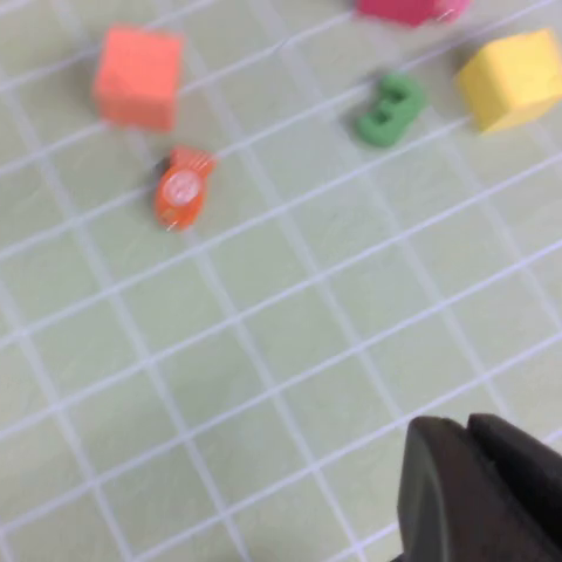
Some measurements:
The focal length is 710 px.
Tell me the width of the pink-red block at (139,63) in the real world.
About 38 mm, judging by the image.
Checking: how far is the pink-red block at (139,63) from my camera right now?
The camera is 340 mm from the pink-red block at (139,63).
